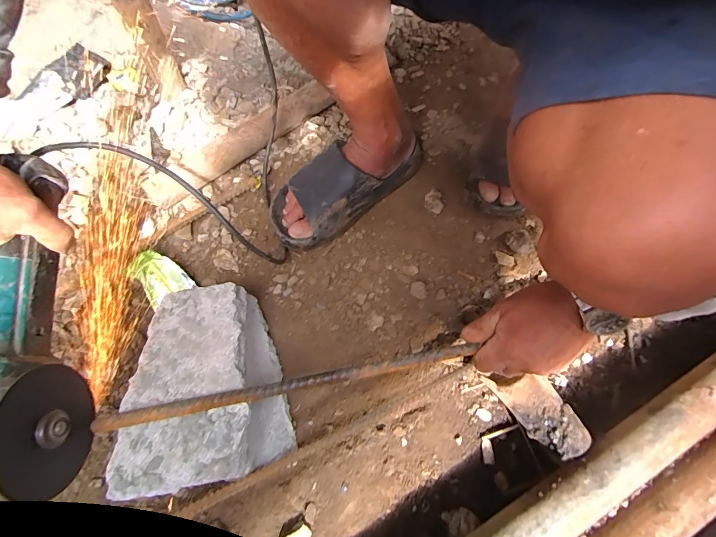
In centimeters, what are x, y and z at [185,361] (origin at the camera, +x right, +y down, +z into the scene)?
(-17.6, 9.5, 37.0)

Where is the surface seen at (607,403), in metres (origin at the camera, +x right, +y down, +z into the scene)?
(0.295, 0.159, 0.429)

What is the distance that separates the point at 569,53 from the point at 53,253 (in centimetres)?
45.1

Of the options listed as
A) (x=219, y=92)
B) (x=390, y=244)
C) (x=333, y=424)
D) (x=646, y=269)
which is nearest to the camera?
(x=646, y=269)

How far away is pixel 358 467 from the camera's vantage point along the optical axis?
39.8cm

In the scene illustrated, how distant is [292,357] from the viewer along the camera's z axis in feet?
1.516

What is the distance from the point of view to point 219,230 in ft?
1.776

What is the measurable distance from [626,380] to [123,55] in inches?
39.03

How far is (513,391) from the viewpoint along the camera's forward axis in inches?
15.50

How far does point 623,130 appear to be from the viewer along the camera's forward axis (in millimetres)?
199

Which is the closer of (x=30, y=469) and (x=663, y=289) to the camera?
(x=663, y=289)

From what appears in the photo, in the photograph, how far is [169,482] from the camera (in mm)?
320

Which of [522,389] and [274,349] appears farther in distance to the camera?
[274,349]

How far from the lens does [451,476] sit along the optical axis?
39.9 centimetres

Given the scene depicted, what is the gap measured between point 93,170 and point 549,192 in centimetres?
68.2

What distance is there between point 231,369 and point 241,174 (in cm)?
34.1

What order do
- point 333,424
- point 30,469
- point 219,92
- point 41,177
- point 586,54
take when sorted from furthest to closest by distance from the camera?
point 219,92 → point 333,424 → point 41,177 → point 30,469 → point 586,54

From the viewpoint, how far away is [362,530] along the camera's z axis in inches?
14.87

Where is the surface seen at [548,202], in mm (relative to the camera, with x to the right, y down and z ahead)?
(120, -42, 228)

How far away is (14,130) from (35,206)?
476mm

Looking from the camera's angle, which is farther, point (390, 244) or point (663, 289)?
point (390, 244)

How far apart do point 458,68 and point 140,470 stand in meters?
0.772

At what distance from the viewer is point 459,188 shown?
0.577 m
